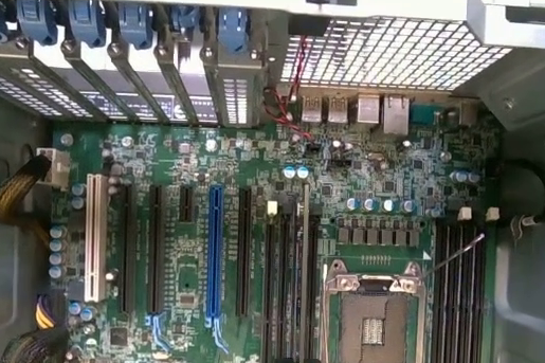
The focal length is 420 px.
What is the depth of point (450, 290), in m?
0.30
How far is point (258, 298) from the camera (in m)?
0.30
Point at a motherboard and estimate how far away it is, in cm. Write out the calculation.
Pixel: (216, 253)
Endpoints: (51, 288), (488, 264)
Size in the image = sqrt((488 - 51)**2 + (288 - 264)**2) = 438 px
True size ~ 31.4 cm
Depth = focal length * true size / size in the image = 420 * 31.4 / 438 = 30.1 cm
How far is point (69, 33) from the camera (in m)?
0.18
